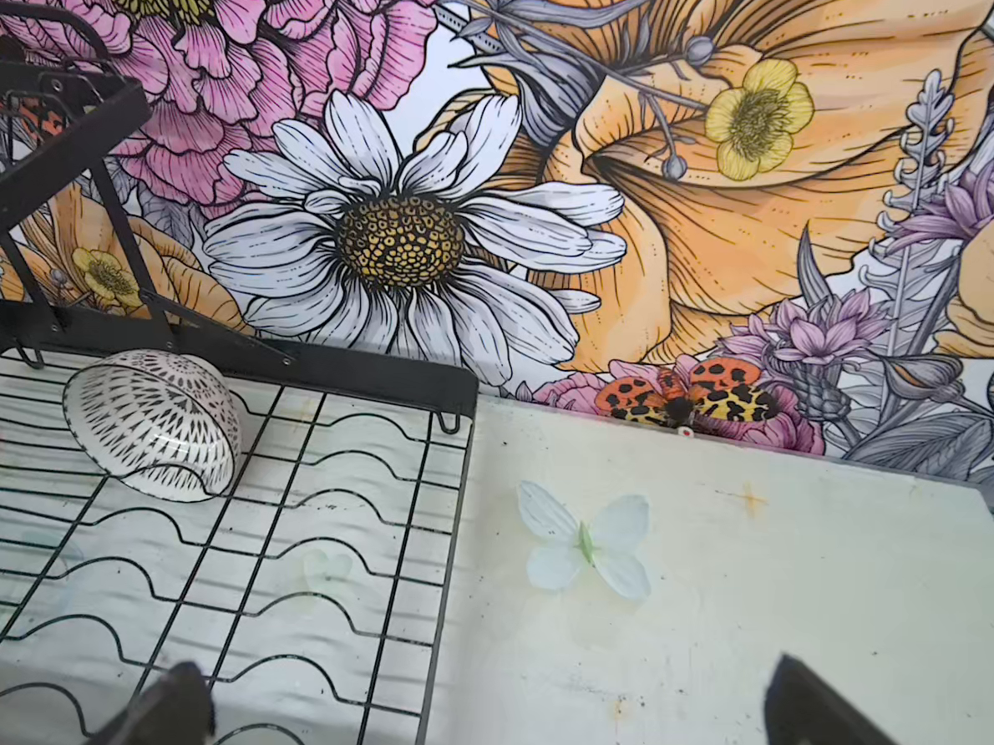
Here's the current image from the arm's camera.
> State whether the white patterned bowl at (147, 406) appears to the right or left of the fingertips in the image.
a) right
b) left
b)
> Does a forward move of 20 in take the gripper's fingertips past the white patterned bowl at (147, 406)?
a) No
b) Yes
b)
